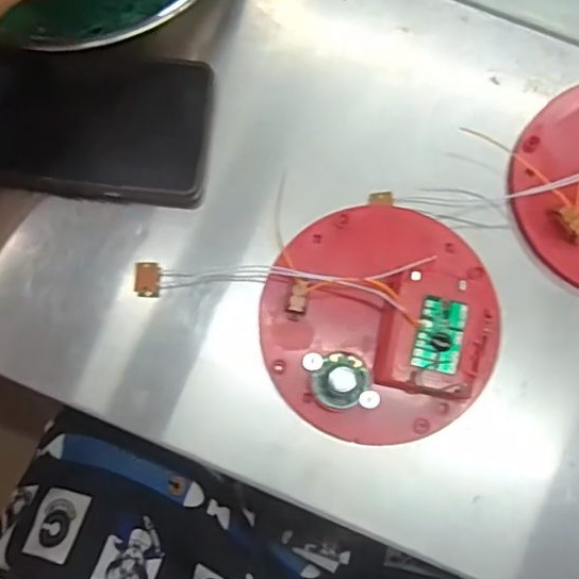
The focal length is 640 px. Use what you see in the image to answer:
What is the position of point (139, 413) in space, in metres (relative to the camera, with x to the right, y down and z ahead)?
(-0.079, 0.065, 0.319)

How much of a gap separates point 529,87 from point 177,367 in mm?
251

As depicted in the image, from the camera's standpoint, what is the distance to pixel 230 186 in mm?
356

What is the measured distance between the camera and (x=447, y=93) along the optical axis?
0.377m

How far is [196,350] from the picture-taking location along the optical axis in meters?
0.329

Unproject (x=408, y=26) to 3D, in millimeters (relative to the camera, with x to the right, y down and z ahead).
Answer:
(65, -149, 384)

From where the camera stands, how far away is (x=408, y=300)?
1.051ft

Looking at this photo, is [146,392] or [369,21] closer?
[146,392]

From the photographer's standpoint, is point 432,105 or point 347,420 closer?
point 347,420

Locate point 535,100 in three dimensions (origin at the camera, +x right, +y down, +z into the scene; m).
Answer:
(0.135, -0.103, 0.375)

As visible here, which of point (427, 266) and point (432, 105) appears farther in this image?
point (432, 105)

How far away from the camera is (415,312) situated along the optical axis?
0.319m

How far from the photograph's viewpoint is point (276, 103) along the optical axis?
14.38 inches

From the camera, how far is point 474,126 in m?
0.371

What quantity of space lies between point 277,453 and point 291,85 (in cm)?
20.4

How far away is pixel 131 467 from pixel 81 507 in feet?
0.141

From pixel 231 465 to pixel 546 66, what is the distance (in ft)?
0.932

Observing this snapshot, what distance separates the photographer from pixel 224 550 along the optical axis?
431 millimetres

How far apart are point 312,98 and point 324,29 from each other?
4.1 centimetres

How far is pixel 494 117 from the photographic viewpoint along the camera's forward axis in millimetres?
373

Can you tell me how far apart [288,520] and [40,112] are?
364 millimetres
